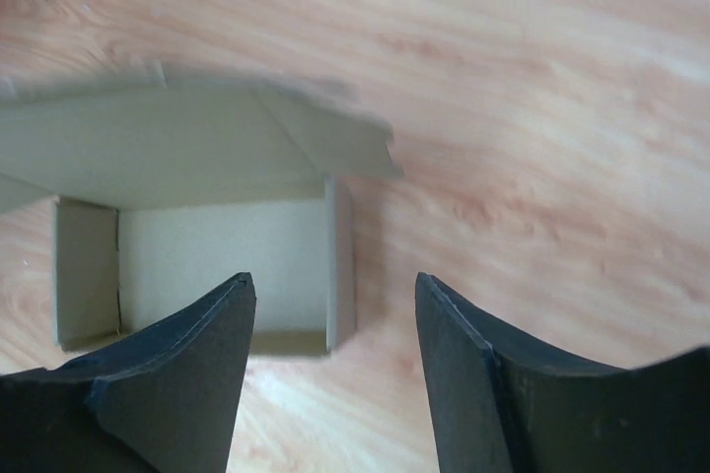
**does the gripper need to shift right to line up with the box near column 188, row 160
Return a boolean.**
false

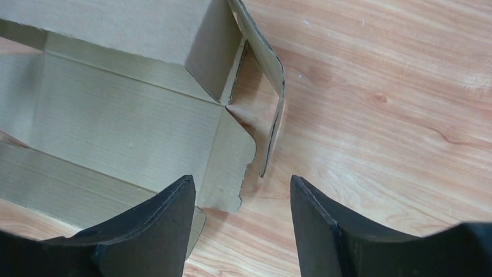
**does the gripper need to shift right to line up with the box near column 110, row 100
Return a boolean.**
false

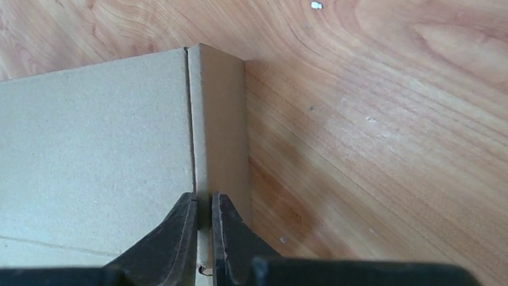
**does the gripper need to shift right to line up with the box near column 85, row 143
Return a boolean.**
false

